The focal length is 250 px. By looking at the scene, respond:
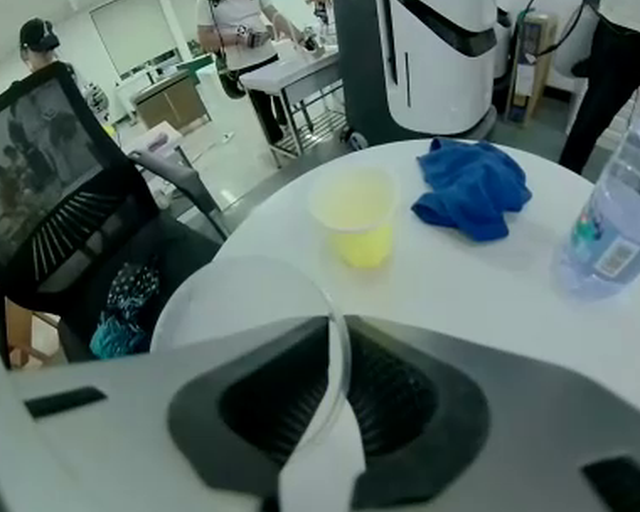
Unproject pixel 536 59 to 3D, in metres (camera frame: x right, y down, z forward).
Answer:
(1.137, -0.944, 0.776)

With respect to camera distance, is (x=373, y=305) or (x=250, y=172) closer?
(x=373, y=305)

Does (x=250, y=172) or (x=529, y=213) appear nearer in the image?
(x=529, y=213)

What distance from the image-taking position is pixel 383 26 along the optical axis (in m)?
0.684

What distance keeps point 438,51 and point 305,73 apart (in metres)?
0.777

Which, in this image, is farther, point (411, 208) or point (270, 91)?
point (270, 91)

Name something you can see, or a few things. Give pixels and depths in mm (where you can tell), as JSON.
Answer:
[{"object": "black mesh office chair", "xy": [54, 182]}, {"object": "water bottle", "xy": [635, 182]}, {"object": "white-and-black machine", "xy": [437, 24], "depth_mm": 577}, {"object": "clear plastic cup", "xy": [361, 221]}, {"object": "crumpled blue cloth", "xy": [470, 182], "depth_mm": 202}]

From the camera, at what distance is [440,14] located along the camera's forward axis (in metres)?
0.544

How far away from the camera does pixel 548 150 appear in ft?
3.229

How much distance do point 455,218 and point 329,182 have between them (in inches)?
4.68

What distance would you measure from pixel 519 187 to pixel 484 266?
3.38 inches

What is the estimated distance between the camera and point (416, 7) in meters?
0.558

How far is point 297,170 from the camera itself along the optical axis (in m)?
1.411

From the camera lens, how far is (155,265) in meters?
0.567

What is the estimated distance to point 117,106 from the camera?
3793 mm

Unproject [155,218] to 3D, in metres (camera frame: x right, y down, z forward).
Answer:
(-0.493, -0.092, 0.688)

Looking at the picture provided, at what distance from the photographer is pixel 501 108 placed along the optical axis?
1.186m

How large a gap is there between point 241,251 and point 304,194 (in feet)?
0.347
